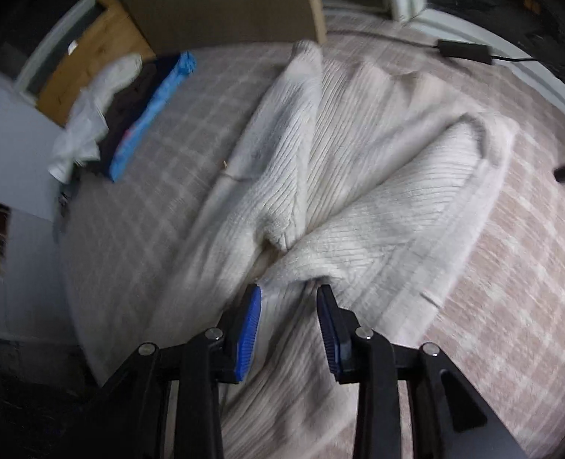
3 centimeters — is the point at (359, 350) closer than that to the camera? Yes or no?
No
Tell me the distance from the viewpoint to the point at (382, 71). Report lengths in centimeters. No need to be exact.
18 centimeters
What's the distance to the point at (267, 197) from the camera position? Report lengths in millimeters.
145 millimeters
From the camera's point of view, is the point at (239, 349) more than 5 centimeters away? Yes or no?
Yes
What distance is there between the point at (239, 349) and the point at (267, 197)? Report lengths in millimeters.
96 millimeters
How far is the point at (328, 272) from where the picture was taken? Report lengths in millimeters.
124 millimeters
